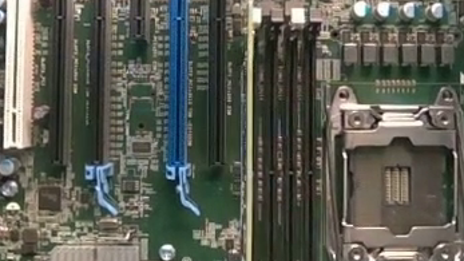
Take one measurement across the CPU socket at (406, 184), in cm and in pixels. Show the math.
Actual size ≈ 7.2 cm
Endpoints: (325, 186), (457, 183)
Apparent size = √((457 - 325)² + (186 - 183)²) = 132 px
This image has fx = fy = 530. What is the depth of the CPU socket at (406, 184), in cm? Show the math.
Distance = focal length × actual size / apparent size = 530 × 7.2 / 132 = 28.9 cm
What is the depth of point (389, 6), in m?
0.283
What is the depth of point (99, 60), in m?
0.270
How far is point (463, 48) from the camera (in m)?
0.284
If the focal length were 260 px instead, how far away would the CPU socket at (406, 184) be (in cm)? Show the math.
Distance = focal length × actual size / apparent size = 260 × 7.2 / 132 = 14.2 cm
